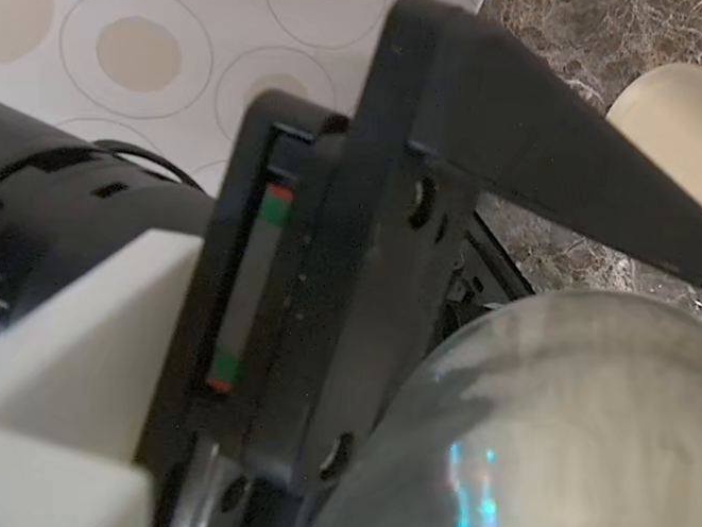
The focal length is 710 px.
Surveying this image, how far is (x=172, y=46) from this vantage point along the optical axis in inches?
26.11

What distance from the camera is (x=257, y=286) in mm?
113

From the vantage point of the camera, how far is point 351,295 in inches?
4.12

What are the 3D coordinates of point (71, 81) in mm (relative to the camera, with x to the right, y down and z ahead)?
(-200, -130, 662)

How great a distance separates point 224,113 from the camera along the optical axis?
0.708 metres

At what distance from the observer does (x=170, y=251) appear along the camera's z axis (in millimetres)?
106

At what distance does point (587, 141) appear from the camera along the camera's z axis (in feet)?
0.322

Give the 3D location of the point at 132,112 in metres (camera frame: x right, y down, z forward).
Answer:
(-0.165, -0.115, 0.686)

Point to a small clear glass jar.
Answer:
(595, 438)

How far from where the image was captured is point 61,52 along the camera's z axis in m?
0.647

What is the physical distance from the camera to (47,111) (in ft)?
2.200
